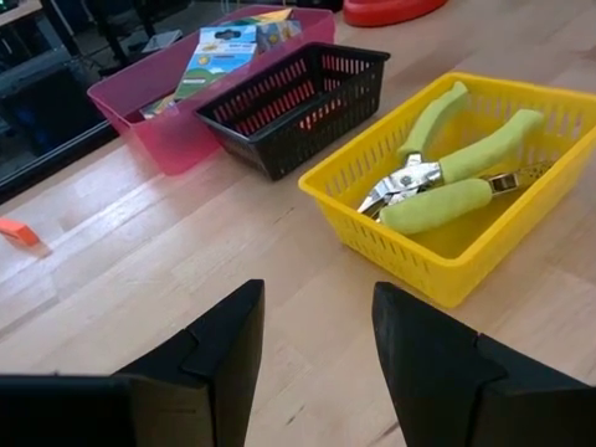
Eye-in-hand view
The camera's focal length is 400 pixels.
The spot at pixel (258, 61) sits 406 millimetres from the camera.
From the lens, the spot at pixel (230, 299) is about 90 millimetres away.
In this image, the spot at pixel (158, 65) is behind the spot at pixel (271, 299) by roughly 253 millimetres.
A string stretched from the spot at pixel (271, 299) to the spot at pixel (258, 61) would measure 257 millimetres.
From where the picture was taken, the spot at pixel (22, 81) is about 2562 millimetres away.
